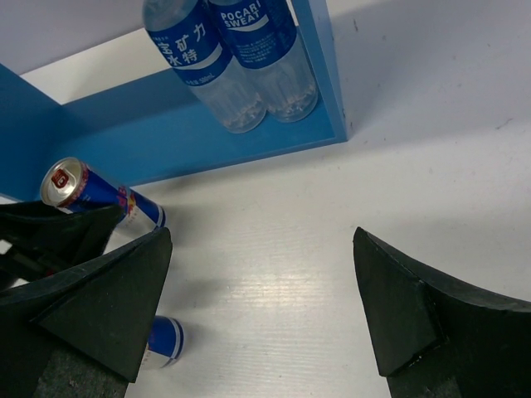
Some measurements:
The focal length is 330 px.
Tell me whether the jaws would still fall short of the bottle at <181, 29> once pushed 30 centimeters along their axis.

No.

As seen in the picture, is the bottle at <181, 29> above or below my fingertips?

Above.

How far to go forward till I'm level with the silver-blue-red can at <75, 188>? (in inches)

4.7

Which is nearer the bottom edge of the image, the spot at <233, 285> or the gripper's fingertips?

The spot at <233, 285>.

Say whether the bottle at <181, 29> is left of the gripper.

Yes.

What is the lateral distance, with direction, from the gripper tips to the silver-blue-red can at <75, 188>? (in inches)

7.1 to the left

